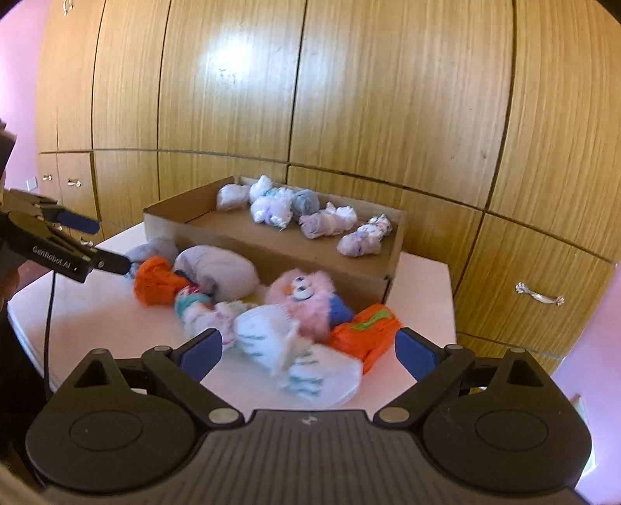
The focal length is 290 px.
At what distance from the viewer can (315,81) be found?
0.374 meters

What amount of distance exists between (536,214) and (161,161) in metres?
0.713

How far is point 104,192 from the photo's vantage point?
2.121 feet

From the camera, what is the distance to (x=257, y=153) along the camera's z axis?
461 millimetres

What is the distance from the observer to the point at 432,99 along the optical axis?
0.332 m

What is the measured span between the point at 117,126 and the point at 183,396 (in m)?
0.746

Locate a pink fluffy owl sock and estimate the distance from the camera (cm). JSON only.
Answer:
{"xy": [303, 295], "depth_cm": 21.5}

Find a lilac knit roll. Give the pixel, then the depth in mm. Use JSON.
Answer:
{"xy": [217, 268], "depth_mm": 242}

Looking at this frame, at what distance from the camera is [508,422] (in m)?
0.047

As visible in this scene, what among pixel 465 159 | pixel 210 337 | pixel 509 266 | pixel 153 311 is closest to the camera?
pixel 210 337

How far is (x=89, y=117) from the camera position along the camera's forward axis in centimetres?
54.8

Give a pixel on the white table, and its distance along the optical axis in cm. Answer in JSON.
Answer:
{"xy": [97, 311], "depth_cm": 22.6}

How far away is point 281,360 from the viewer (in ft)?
0.513

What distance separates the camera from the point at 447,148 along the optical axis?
35.9 cm

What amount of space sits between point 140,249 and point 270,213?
0.188 meters

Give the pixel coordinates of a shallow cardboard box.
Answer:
(183, 218)

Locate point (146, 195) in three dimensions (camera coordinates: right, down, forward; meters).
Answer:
(-0.395, -0.165, 0.592)

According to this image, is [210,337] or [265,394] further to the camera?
[265,394]

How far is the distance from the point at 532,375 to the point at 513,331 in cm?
50.3

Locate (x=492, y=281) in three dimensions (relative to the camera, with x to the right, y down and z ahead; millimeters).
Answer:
(302, 26, 422)

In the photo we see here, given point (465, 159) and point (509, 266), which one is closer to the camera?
point (465, 159)
